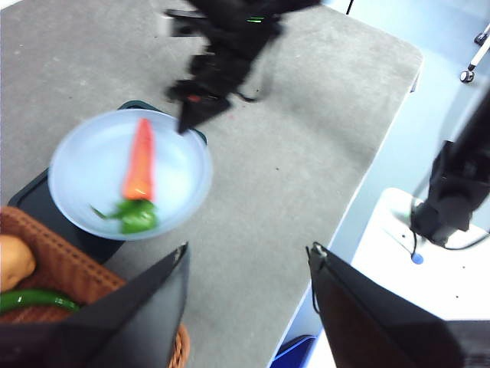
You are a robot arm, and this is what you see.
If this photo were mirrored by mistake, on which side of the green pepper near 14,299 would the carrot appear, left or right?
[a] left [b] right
a
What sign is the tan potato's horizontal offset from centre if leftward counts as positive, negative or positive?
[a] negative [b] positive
b
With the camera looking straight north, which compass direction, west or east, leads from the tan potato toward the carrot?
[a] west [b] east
b
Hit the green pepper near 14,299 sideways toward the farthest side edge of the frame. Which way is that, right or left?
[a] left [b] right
b
